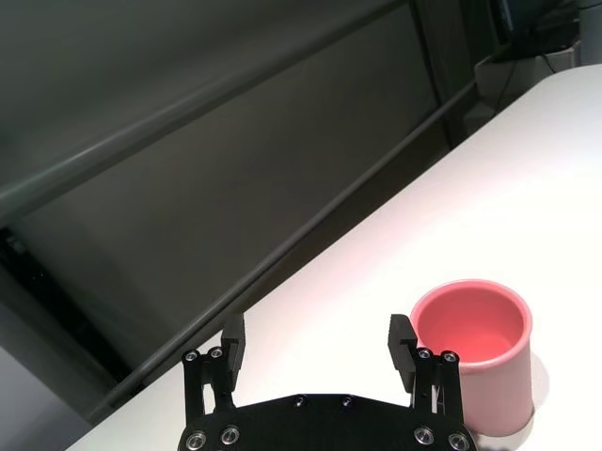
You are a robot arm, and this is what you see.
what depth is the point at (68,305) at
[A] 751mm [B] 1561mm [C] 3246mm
A
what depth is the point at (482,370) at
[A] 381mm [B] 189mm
B
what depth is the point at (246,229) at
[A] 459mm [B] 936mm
B
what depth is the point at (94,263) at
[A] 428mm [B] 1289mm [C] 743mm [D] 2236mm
C
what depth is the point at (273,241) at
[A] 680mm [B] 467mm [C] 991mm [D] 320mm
C
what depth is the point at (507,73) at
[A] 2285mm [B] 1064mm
B
